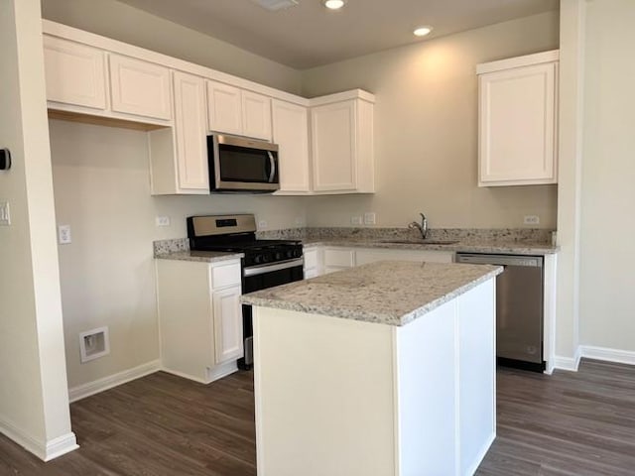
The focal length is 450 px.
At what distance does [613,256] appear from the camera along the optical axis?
3414mm

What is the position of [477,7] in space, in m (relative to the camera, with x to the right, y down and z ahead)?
(1.22, -1.75, 3.42)

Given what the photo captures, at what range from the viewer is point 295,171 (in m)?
4.38

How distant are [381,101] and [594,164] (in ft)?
6.39

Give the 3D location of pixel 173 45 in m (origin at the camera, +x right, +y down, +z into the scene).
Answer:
(-1.15, -1.53, 3.58)

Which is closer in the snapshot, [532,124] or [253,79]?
[532,124]

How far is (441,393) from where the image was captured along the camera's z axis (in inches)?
67.4

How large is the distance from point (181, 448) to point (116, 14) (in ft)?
9.49

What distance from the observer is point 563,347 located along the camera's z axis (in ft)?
10.9

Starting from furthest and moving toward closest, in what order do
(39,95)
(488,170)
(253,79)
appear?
(253,79) → (488,170) → (39,95)

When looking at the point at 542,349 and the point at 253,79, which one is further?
the point at 253,79

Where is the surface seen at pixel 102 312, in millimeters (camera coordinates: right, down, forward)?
(-1503, 524, 3154)

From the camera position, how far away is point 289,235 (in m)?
4.79

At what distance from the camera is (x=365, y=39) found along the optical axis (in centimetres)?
402

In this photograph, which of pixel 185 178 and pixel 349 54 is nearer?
pixel 185 178

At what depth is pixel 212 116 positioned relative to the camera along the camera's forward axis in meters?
3.46

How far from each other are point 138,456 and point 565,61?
12.1 ft

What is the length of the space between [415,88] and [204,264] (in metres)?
2.55

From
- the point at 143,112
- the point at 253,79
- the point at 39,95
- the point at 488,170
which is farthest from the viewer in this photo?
the point at 253,79

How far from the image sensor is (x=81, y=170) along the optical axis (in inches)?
118

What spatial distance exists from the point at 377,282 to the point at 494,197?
2.35 metres

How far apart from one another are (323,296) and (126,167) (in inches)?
88.8

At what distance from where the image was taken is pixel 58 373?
92.6 inches
